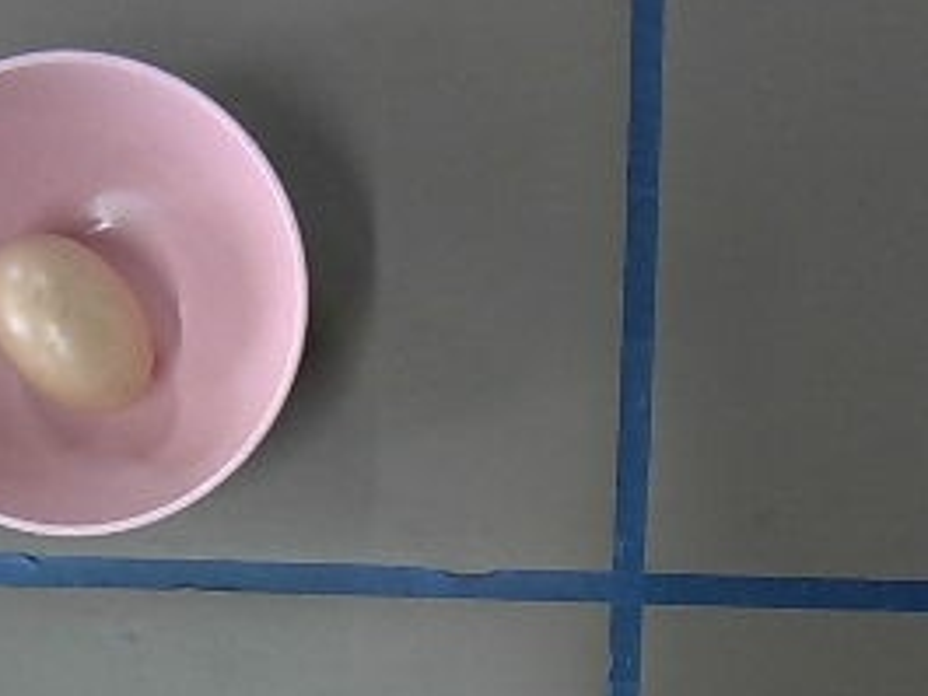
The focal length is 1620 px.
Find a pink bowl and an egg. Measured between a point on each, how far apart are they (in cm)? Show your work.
Pink bowl: at (85, 145), depth ≈ 48.1 cm
Egg: at (64, 316), depth ≈ 49.3 cm
Offset across the image ≈ 5.0 cm
Depth offset = 49.3 − 48.1 = 1.2 cm
Total distance = √(offset across the image² + depth offset²) = √(5.0² + 1.2²) = 5.1 cm
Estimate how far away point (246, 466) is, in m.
0.511
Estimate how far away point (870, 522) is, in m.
0.499
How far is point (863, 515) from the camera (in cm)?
49.9
